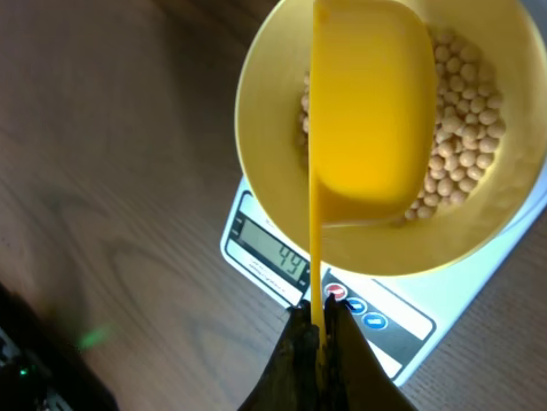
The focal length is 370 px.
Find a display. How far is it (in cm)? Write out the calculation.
Pixel: (273, 250)
Endpoints: (242, 227), (302, 272)
Apparent span = √((302 - 242)² + (272 - 227)²) = 75 px
True span ≈ 5.1 cm
Distance from the camera = focal length · true span / apparent span = 370 · 5.1 / 75 = 25.2 cm
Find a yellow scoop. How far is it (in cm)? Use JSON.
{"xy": [373, 71], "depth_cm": 8.7}
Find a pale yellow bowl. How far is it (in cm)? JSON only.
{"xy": [380, 250], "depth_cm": 15.8}
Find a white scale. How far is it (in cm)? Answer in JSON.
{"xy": [408, 308], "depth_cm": 20.6}
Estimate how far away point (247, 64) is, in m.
0.156
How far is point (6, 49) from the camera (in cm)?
37.5
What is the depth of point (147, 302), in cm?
33.9
